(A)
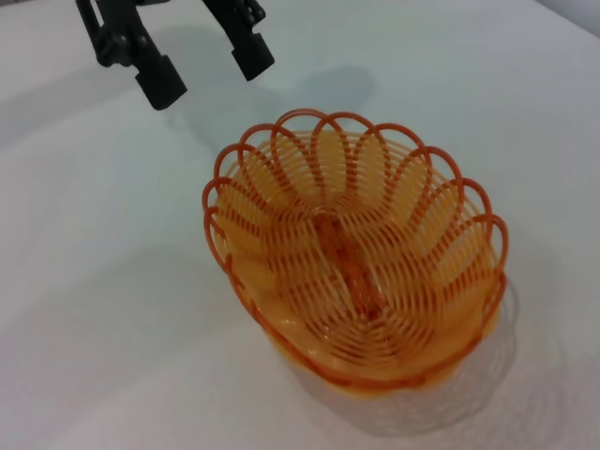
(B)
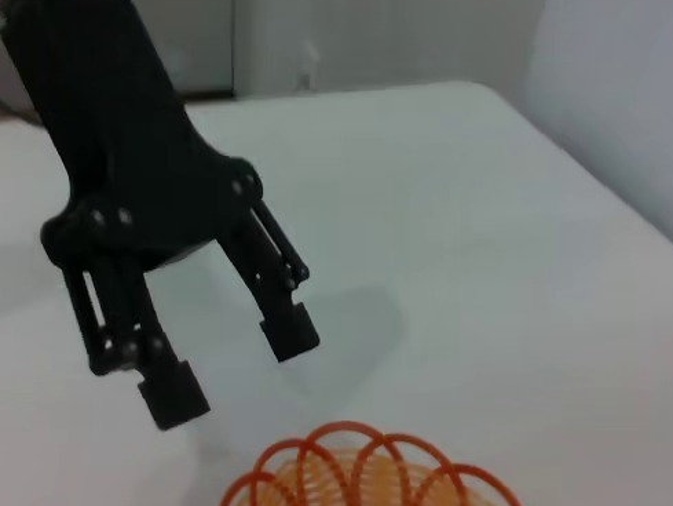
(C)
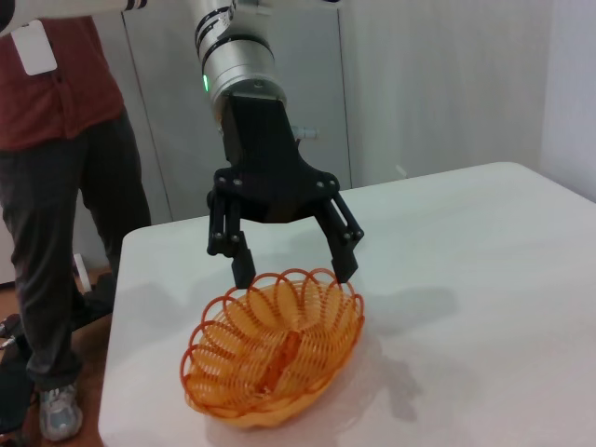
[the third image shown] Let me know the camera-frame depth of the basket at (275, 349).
19.8 inches
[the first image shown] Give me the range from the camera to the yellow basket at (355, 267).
11.8 inches
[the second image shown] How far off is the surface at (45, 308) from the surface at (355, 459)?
8.8 inches
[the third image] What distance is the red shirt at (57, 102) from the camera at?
50.0 inches
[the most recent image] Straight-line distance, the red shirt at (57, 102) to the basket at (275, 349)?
39.6 inches
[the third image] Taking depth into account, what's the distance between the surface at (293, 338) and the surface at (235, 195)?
6.5 inches
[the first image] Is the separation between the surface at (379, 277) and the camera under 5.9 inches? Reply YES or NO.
NO
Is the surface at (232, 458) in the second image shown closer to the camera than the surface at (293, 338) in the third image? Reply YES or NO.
YES
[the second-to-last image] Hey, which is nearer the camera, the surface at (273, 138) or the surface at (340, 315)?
the surface at (340, 315)
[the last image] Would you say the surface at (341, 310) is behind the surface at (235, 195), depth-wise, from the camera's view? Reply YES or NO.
YES
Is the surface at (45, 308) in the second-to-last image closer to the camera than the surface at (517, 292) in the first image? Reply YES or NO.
NO
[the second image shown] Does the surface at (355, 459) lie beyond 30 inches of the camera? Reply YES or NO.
NO
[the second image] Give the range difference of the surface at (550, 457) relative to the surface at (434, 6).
-19.8 inches
